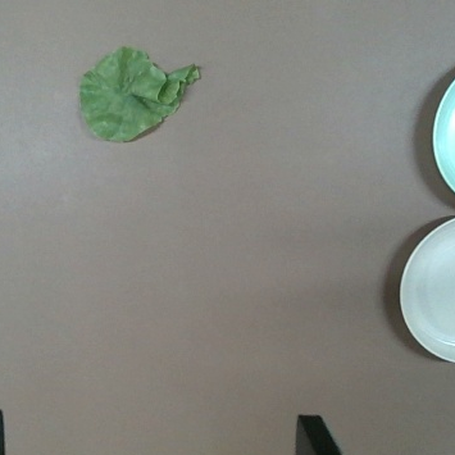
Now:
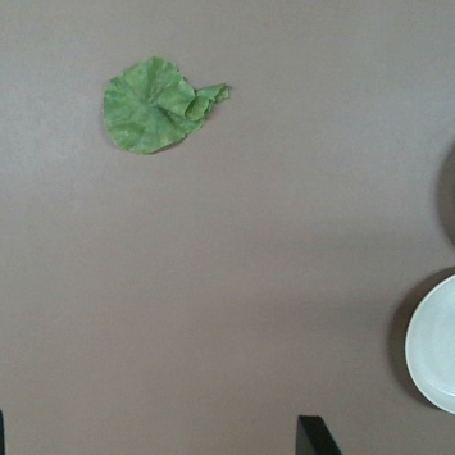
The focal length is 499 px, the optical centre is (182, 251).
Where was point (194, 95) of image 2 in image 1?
[165, 79]
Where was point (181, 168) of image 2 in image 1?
[162, 152]
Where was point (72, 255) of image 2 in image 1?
[67, 248]
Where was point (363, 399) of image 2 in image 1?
[366, 358]
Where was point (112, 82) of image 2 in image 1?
[86, 76]
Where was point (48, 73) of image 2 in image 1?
[24, 75]
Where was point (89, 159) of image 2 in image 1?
[72, 153]
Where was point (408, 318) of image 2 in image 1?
[400, 274]
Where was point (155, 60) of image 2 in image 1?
[125, 50]
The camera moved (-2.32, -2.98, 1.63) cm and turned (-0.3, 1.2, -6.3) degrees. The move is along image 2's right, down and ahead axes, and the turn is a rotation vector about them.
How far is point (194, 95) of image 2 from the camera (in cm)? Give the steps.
In image 1: (165, 79)
Lens distortion: small
Corrected for the turn = (165, 79) rotated by (0.3, -1.2, 6.3) degrees = (174, 75)
Parallax in x = 174 - 194 = -20 px
Pixels from centre = 174 - 182 = -8 px
Depth = (focal length * move right - pixels from centre * move ahead) / parallax = (499 * (-2.32) - (-8) * 1.63) / (-20) = (-1157.68 - (-13.04)) / (-20) = -1144.64 / (-20) = 57.2 cm
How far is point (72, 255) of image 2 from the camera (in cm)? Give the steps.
In image 1: (67, 248)
Lens distortion: small
Corrected for the turn = (67, 248) rotated by (0.3, -1.2, 6.3) degrees = (57, 232)
Parallax in y = 232 - 255 = -23 px
Pixels from centre = 232 - 251 = -19 px
Depth = (focal length * move down - pixels from centre * move ahead) / parallax = (499 * (-2.98) - (-19) * 1.63) / (-23) = (-1487.02 - (-30.97)) / (-23) = -1456.05 / (-23) = 63.3 cm
